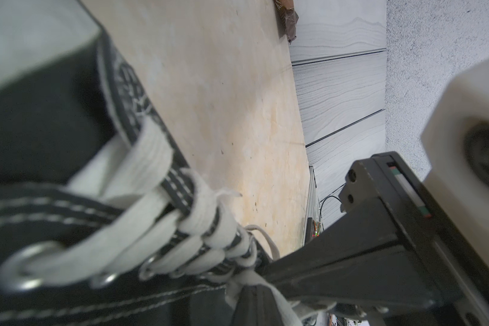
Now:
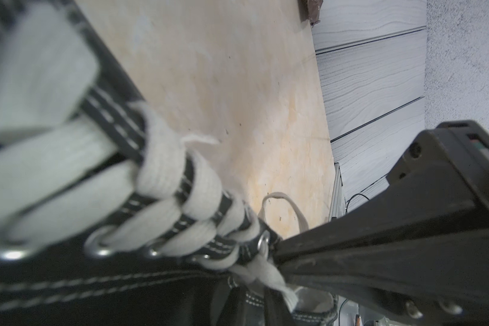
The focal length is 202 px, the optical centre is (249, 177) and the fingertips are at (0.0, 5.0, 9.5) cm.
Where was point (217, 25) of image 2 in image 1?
[212, 55]
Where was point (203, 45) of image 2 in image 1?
[202, 76]
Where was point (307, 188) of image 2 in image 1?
[287, 193]
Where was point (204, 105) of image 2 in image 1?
[203, 131]
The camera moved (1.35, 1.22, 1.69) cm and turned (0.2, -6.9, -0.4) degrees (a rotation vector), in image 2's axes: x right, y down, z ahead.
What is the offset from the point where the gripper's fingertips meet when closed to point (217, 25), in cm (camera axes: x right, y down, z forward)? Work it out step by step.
Same point in image 1: (212, 55)
Lens distortion: small
With the camera's turn undone = (212, 55) rotated by (-0.2, 6.9, 0.4) degrees = (238, 58)
Shift in y = 58 - 25 = 33 px
Pixels from centre = 58 - 177 = -119 px
Depth = (focal length · move down - pixels from centre · move ahead) / shift = (202 · 1.22 - (-119) · 1.69) / 33 = (246.44 - (-201.11)) / 33 = 447.55 / 33 = 13.6 cm
Right of the camera ≈ -2.2 cm
Down from the camera ≈ -9.7 cm
Offset = (right, down, depth) - fingertips = (-2.2, -9.7, 13.6) - (0.0, 5.0, 9.5) = (-2.2, -14.7, 4.1) cm
Would the fingertips close on that exact spot? no
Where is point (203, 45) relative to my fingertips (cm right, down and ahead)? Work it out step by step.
Same point in image 1: (202, 76)
Lens distortion: small
With the camera's turn undone = (202, 76) rotated by (-0.2, 6.9, 0.4) degrees = (228, 79)
Shift in y = 79 - 45 = 34 px
Pixels from centre = 79 - 177 = -98 px
Depth = (focal length · move down - pixels from centre · move ahead) / shift = (202 · 1.22 - (-98) · 1.69) / 34 = (246.44 - (-165.62)) / 34 = 412.06 / 34 = 12.1 cm
Right of the camera ≈ -2.7 cm
Down from the camera ≈ -7.4 cm
Offset = (right, down, depth) - fingertips = (-2.7, -7.4, 12.1) - (0.0, 5.0, 9.5) = (-2.7, -12.4, 2.6) cm
Would the fingertips close on that exact spot? no
